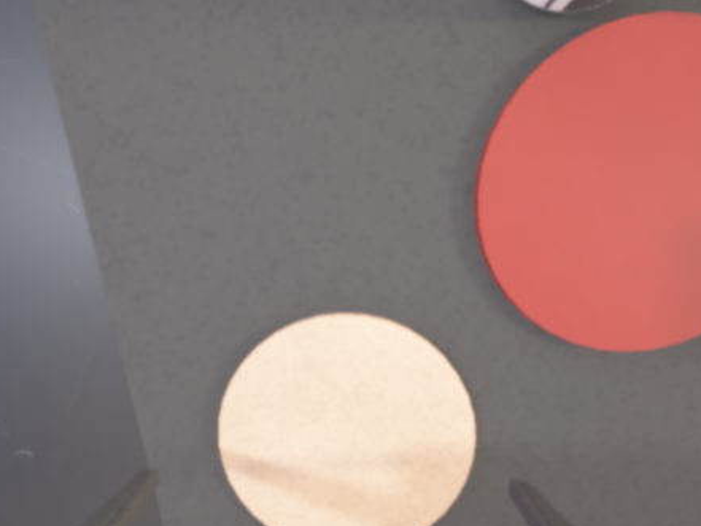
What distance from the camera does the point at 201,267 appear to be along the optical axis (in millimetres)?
139

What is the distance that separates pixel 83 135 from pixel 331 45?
0.275 feet

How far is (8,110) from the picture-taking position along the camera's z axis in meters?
0.137

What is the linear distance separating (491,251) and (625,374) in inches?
2.53

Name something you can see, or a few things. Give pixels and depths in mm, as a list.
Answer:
- coaster [347, 433]: 139 mm

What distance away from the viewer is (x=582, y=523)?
0.146 meters

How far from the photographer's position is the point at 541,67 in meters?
0.131

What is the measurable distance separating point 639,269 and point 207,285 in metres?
0.140

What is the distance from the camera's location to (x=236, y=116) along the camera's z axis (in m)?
0.136

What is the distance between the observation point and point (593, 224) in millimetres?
134

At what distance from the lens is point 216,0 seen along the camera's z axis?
133 millimetres

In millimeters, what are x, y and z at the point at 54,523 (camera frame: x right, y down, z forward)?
(-114, 101, 147)

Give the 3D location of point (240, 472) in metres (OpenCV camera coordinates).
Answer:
(-0.039, 0.075, 0.140)

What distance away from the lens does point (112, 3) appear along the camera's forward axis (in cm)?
13.3

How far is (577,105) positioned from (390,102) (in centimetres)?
5.5
